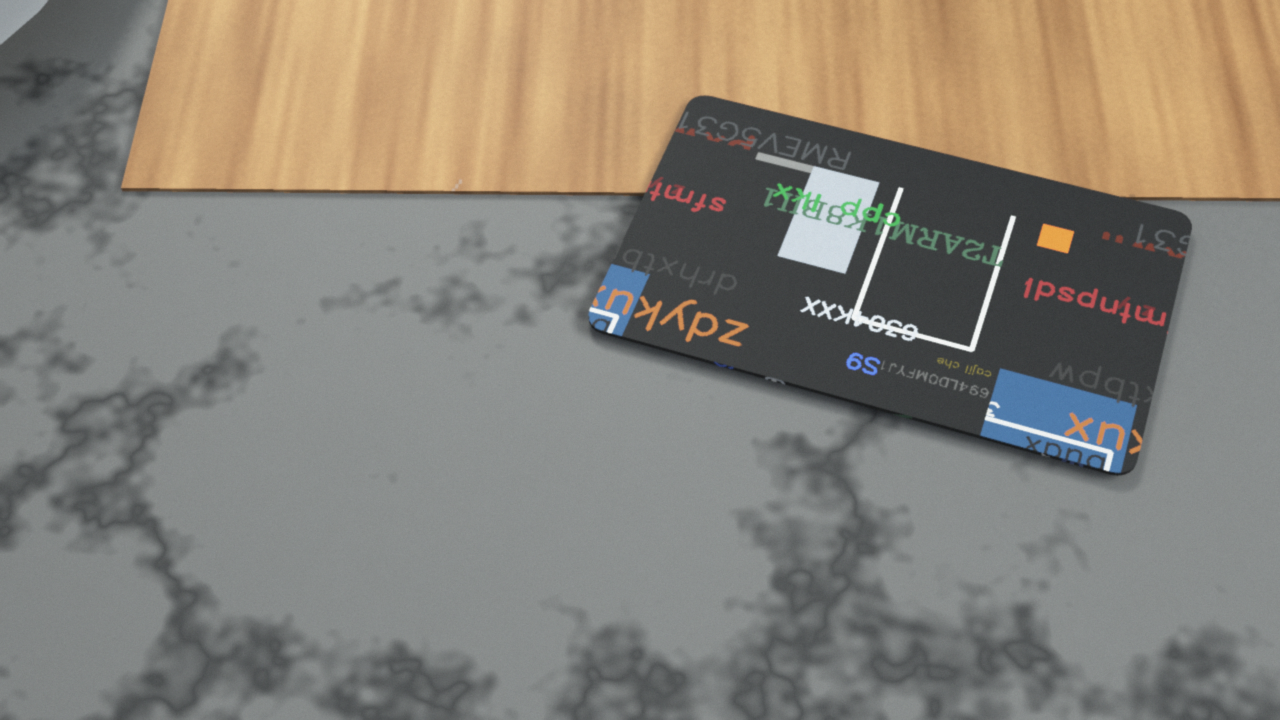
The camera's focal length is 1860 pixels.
Q: Q: distance between the card seen at (902, 281) and the spot at (119, 568), in cm? A rough figure will do. Just the number.
A: 13
Q: Distance from the spot at (757, 263) to the spot at (1134, 267), in cm? A rough figure will do. Just the number.
A: 6
Q: How much is the distance from the spot at (701, 142) to the spot at (760, 335), in cm? A rough figure will do. Just the number.
A: 4
Q: What's the distance to the spot at (350, 43) from the camera position, in cm? A rough figure will do. Just the number.
A: 33
Q: How far is the spot at (757, 263) from where the picture was taken, in cm? A rough figure will do. Just the number.
A: 30
